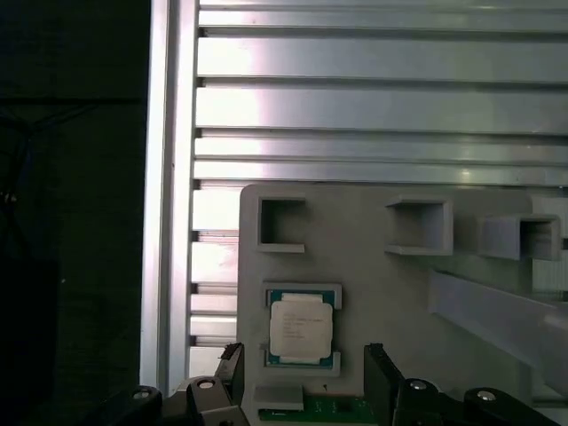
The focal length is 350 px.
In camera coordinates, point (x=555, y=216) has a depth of 219 mm.
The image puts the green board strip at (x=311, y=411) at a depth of 239 mm.
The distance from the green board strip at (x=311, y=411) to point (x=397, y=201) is 154 mm.
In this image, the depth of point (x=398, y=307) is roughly 259 mm.
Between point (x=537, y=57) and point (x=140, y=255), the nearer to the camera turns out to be point (x=537, y=57).
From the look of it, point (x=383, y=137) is 269 mm from the camera.
